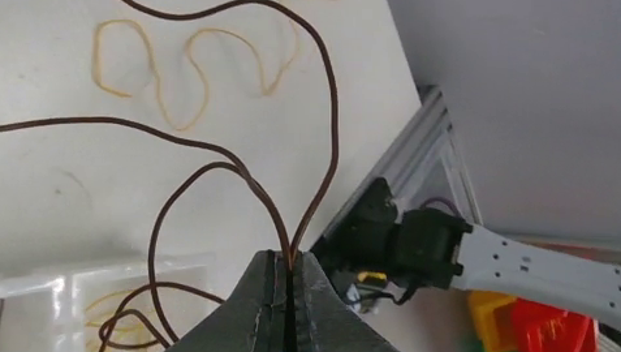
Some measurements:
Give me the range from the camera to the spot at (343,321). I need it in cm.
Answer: 9.0 cm.
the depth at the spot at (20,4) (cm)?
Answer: 39.3 cm.
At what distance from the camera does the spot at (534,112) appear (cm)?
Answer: 81.6 cm.
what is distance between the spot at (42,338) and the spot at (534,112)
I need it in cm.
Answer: 71.4 cm.
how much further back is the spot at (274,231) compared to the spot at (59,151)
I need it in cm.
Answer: 18.0 cm.
